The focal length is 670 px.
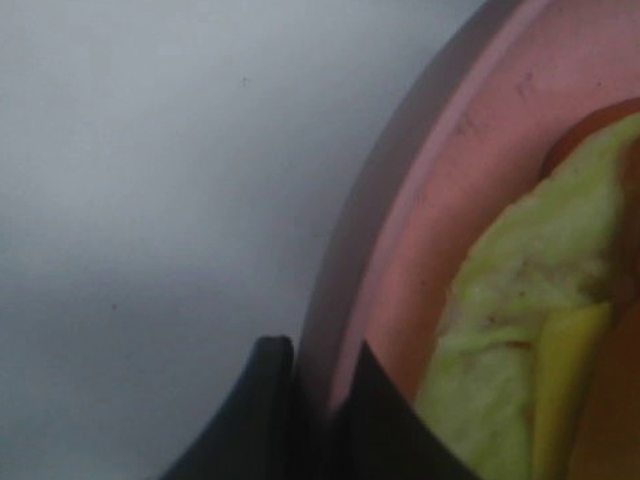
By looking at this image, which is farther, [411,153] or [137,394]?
[137,394]

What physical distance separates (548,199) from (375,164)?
37 mm

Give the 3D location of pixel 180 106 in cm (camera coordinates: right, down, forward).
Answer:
(-4.7, -4.5, 22.1)

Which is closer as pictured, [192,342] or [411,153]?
[411,153]

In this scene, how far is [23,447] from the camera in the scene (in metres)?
0.231

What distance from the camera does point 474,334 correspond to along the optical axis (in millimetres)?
120

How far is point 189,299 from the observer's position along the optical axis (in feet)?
0.804

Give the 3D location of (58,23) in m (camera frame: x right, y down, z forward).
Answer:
(-0.078, -0.065, 0.197)

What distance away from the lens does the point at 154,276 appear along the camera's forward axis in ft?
0.773

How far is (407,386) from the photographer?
123mm

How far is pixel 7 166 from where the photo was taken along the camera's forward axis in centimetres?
20.1

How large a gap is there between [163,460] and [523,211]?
0.192 meters

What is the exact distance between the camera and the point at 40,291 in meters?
0.218

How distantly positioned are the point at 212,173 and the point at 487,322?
0.138m

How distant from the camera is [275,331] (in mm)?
268

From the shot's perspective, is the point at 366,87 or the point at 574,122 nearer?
the point at 574,122

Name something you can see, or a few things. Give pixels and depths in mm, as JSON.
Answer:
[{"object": "pink plate", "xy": [479, 184], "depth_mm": 124}]

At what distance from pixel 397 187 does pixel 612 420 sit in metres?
0.054
